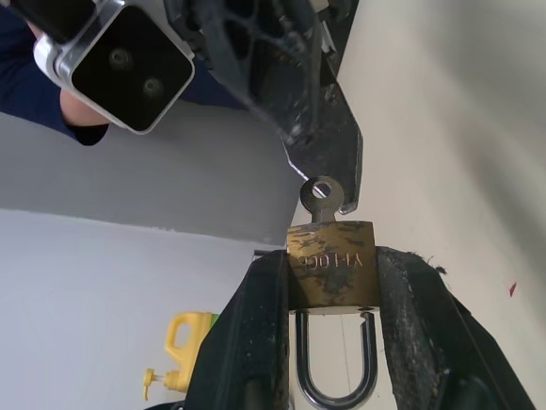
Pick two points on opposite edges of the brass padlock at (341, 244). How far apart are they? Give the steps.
Real span: about 2.3 cm
Endpoints: (287, 247), (373, 243)
Span in pixels = sqrt((373 - 287)^2 + (247 - 243)^2) = 86 px
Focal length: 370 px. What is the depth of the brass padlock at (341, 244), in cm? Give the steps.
Distance = focal length * real span / span in pixels = 370 * 2.3 / 86 = 9.9 cm
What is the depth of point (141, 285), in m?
0.81
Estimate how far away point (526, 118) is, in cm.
17.2
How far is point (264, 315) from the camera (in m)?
0.07
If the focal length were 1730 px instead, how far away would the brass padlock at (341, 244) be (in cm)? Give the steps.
Distance = focal length * real span / span in pixels = 1730 * 2.3 / 86 = 46.3 cm
